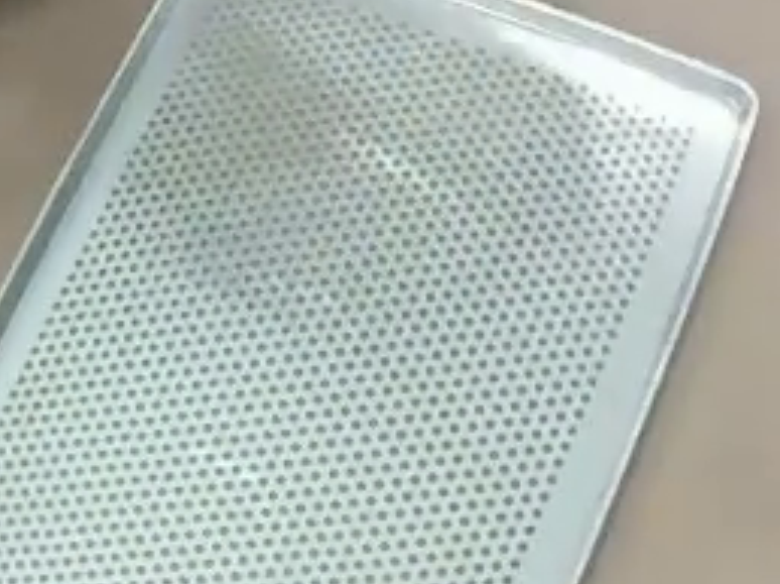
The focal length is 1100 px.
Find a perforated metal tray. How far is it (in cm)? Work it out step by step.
Pixel: (331, 385)
Endpoints: (33, 229), (612, 504)
Size in pixels = sqrt((612 - 33)^2 + (504 - 229)^2) = 641 px
True size ≈ 31.0 cm
Depth = focal length * true size / size in pixels = 1100 * 31.0 / 641 = 53.2 cm
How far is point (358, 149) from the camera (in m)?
0.53
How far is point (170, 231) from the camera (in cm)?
53.3
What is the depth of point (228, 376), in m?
0.51
